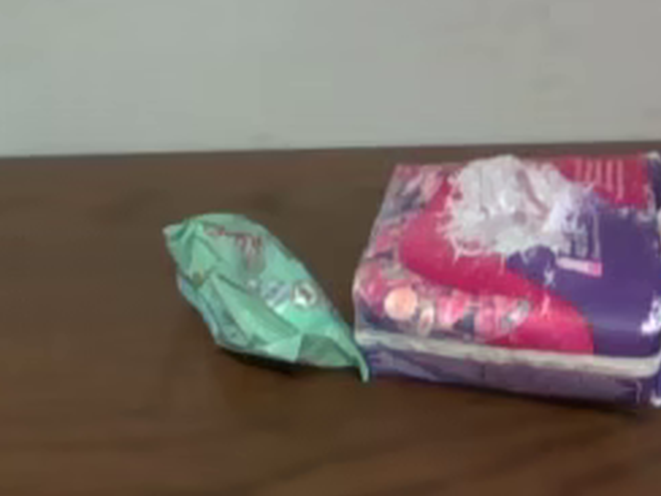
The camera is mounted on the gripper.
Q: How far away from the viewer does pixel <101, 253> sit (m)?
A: 0.477 metres.
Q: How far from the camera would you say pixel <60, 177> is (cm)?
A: 55.9 centimetres.
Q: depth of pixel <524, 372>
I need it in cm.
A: 38.8 centimetres.
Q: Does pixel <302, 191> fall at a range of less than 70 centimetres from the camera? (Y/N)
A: Y.
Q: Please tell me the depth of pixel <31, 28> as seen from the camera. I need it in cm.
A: 54.4 centimetres.
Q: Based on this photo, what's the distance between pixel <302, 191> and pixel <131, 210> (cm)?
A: 11.0 centimetres.
